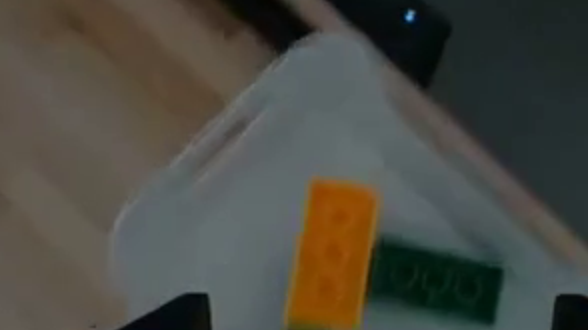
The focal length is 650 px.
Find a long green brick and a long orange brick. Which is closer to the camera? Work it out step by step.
Long green brick: pixel (437, 283), depth ≈ 31.5 cm
Long orange brick: pixel (333, 257), depth ≈ 28.1 cm
Compare the depths: 28.1 < 31.5
Closer to the camera: long orange brick
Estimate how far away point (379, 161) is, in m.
0.35
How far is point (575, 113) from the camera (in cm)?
131.8
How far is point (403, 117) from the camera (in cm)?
29.4
